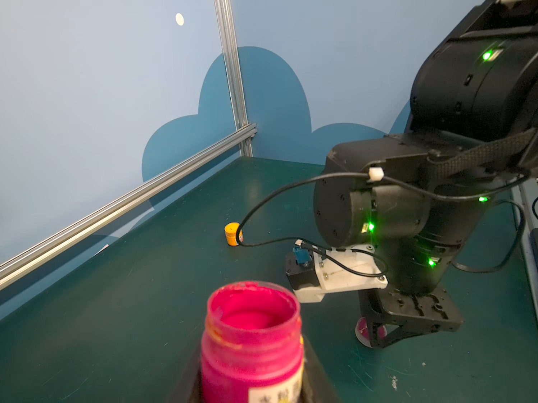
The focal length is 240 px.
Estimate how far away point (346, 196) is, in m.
0.17
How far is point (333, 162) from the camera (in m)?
0.19
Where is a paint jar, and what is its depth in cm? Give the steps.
Location: (270, 373)
Endpoints: (201, 342), (302, 342)
Size in pixels = 302 - 201 = 101 px
True size ≈ 2.8 cm
Distance from the camera = focal length * true size / size in pixels = 240 * 2.8 / 101 = 6.7 cm
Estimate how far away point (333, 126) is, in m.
0.68
